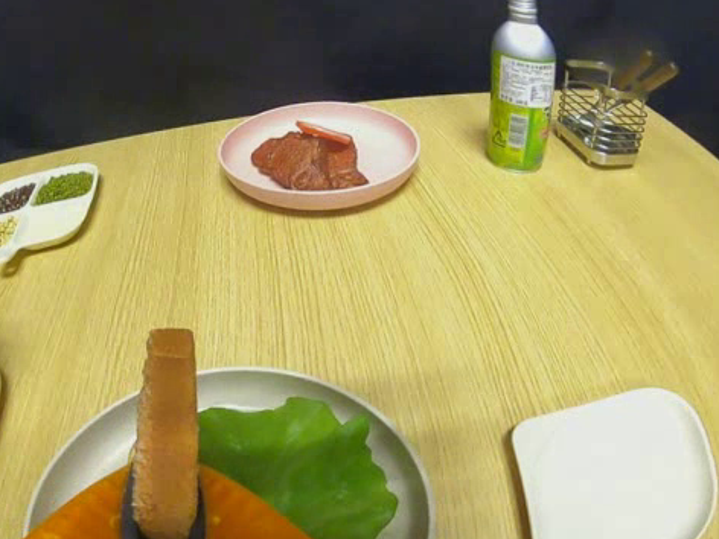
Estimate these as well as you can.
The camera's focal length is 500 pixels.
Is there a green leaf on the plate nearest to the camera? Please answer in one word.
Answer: Yes
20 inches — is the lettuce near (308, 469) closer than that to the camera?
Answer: Yes.
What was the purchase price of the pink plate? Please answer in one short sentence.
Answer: The price of the pink plate cannot be determined from the photo.
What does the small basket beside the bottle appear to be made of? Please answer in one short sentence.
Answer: The basket appears to be made of metal wire.
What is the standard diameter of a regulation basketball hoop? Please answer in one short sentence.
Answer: A regulation basketball hoop has an inside diameter of 18 inches, or about 46 centimetres.
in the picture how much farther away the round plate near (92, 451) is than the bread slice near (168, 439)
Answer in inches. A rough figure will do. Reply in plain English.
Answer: The round plate near (92, 451) sits 4 inches further back.
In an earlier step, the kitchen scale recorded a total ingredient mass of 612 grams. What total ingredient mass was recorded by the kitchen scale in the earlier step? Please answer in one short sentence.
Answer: The kitchen scale recorded a total ingredient mass of 612 grams.
